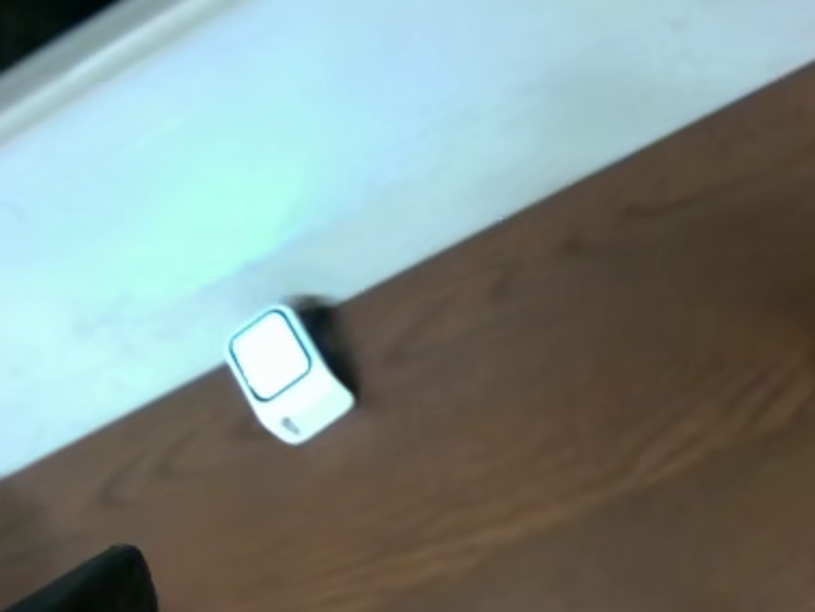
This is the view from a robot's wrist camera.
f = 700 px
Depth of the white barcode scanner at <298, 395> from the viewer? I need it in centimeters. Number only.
71.0
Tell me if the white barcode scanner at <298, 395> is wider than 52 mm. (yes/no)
yes
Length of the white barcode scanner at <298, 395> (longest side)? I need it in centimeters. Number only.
13.6
